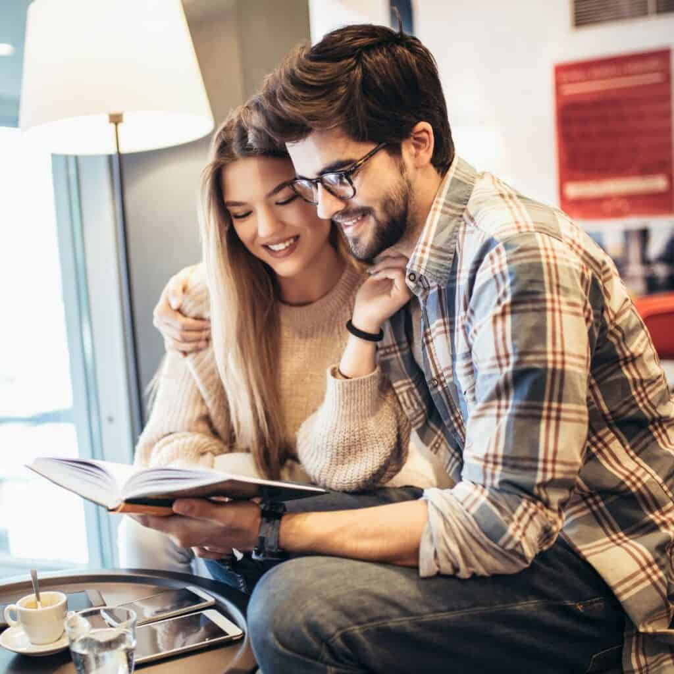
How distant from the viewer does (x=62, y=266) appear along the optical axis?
9.68ft

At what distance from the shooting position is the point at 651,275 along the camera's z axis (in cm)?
329

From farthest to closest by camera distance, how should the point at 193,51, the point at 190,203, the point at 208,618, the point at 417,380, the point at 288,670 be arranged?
the point at 190,203 > the point at 193,51 > the point at 417,380 > the point at 208,618 > the point at 288,670

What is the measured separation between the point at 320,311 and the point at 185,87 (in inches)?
26.9

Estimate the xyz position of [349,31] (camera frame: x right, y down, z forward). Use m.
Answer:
(0.02, -0.49, 1.34)

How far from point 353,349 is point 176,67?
0.92 meters

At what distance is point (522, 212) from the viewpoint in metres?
1.16

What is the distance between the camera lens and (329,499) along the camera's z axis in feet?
5.28

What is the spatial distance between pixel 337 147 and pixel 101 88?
87cm

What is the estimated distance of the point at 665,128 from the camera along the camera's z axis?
3297mm

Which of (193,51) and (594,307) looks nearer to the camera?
(594,307)

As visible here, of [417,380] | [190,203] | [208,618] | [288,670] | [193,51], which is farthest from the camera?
[190,203]

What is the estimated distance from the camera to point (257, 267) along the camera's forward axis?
1.83 metres

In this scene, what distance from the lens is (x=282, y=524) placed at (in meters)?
1.19

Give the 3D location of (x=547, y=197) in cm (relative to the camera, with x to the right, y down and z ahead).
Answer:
(89, -59, 350)

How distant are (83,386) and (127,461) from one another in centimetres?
32

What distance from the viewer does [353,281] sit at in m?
1.83

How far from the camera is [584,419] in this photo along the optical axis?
3.49ft

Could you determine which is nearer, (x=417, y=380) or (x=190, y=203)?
(x=417, y=380)

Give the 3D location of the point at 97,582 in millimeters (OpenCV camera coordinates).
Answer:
(-412, 422, 1425)

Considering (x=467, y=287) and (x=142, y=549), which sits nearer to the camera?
(x=467, y=287)

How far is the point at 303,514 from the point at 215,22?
2.03 m

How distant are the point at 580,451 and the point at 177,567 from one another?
3.49 ft
